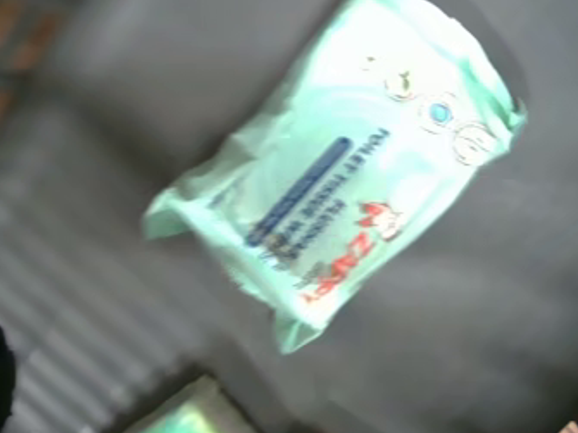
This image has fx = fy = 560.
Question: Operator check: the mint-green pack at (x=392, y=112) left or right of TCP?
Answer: Right

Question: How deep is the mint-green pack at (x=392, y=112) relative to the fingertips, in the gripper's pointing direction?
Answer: ~10.0 cm

